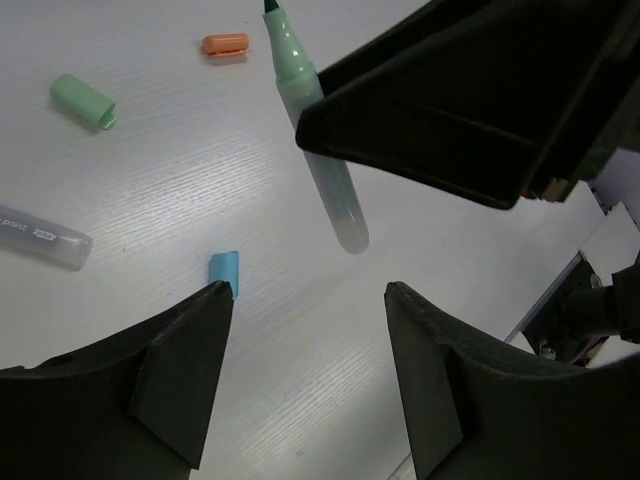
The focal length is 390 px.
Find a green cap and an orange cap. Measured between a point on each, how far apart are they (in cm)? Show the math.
Green cap: at (78, 97), depth ≈ 29.3 cm
Orange cap: at (232, 44), depth ≈ 36.8 cm
Difference in the image plane ≈ 12.7 cm
Depth difference = 36.8 − 29.3 = 7.5 cm
Distance = √(difference in the image plane² + depth difference²) = √(12.7² + 7.5²) = 14.7 cm
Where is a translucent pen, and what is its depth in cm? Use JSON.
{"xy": [296, 77], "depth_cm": 13.0}
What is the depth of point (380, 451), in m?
0.356
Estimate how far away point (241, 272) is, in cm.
33.6
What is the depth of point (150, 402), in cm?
8.1
